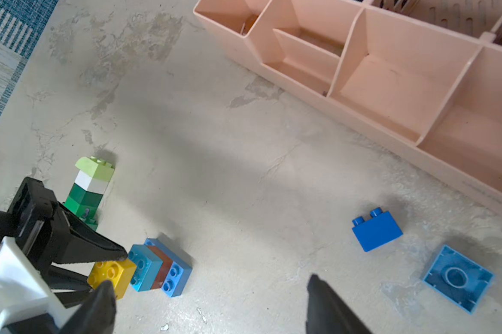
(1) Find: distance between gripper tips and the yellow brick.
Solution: Approximately 7.5 inches.
